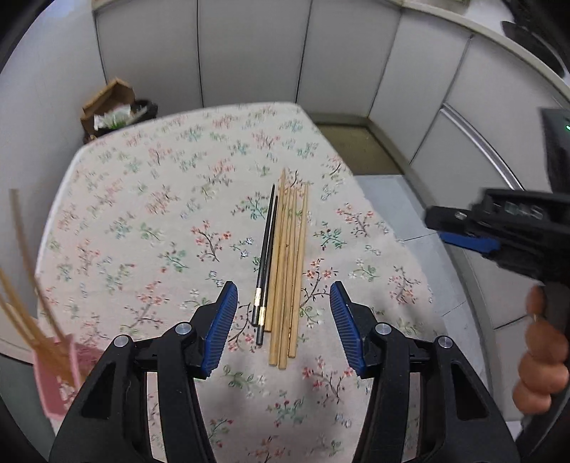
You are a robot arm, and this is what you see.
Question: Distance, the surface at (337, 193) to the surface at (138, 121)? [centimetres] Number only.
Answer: 57.2

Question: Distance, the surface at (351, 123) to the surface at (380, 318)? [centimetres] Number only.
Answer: 105.1

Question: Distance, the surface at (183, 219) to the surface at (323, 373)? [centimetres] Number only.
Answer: 25.4

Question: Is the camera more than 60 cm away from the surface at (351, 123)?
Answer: Yes.

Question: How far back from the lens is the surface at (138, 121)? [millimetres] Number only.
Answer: 459

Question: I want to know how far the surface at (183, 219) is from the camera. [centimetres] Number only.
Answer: 27.4

